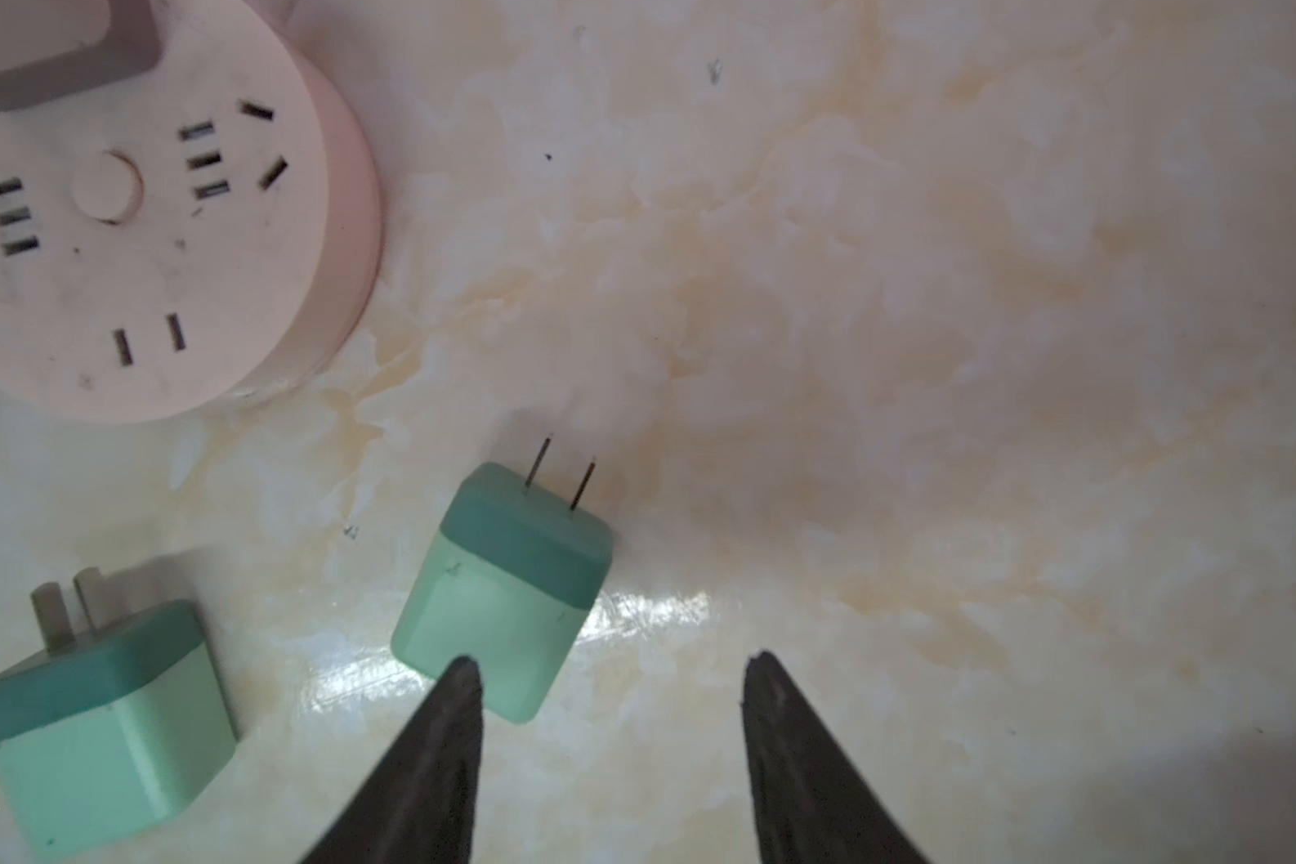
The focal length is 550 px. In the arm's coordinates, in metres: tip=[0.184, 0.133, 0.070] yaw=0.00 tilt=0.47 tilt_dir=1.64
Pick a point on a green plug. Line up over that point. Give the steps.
Green plug: pixel (108, 739)
Spot straight below the gripper: (617, 569)
Gap right in the image: about -0.121 m
Gap up in the image: about -0.031 m
Image right, in the arm's axes = (cos(yaw), sin(yaw)) = (cos(0.00), sin(0.00)) = (1.000, 0.000)
Image up, in the arm's axes = (-sin(yaw), cos(yaw)) = (0.000, 1.000)
Move = gap right * image right + gap up * image up = -0.121 * (1.000, 0.000) + (-0.031) * (0.000, 1.000) = (-0.121, -0.031) m
New position = tip + move = (0.184, 0.133) + (-0.121, -0.031) = (0.063, 0.102) m
Length of the move = sqrt((-0.121)^2 + (-0.031)^2) = 0.125 m
Already lined up (within 0.02 m)? 0.125 >= 0.02, so no
